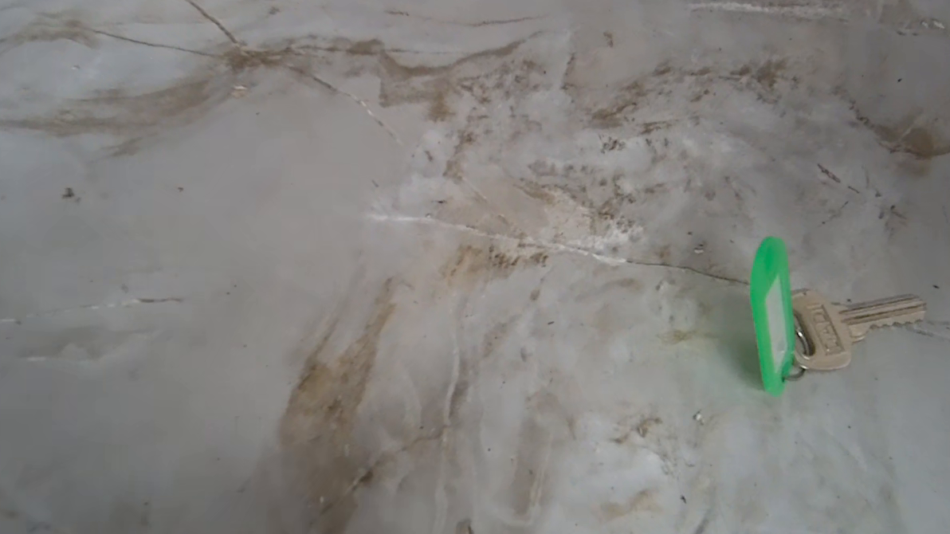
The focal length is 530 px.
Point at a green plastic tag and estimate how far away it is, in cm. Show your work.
Location: (771, 263)
Opposite edges: (765, 238), (780, 393)
Apparent size = sqrt((780 - 765)**2 + (393 - 238)**2) = 156 px
True size ~ 4.7 cm
Distance from the camera = focal length * true size / apparent size = 530 * 4.7 / 156 = 16.0 cm
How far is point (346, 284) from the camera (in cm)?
17.0
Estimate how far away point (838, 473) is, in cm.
15.8
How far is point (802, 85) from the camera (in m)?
0.209
